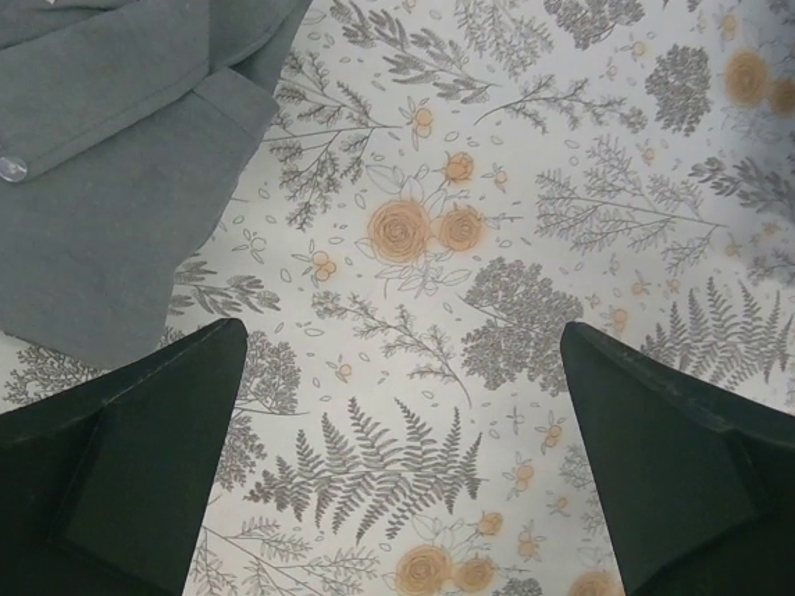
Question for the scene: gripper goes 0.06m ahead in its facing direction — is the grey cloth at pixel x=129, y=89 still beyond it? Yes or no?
yes
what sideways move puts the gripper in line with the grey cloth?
left: 0.125m
